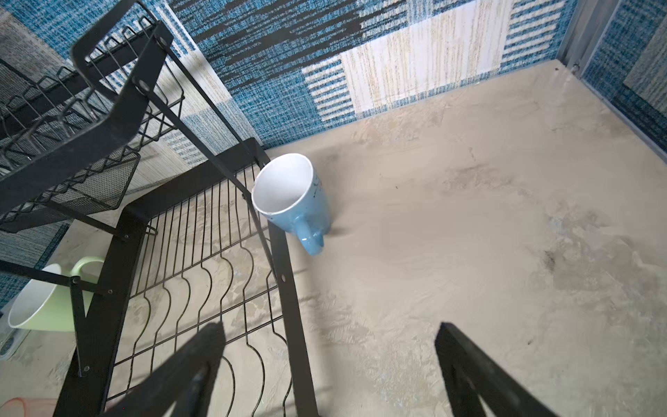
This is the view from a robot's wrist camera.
Would a move to the left bring the gripper in line with the light blue mug?
Yes

How far forward until the jaws are level with the light blue mug? Tell me briefly.
23.4 centimeters more.

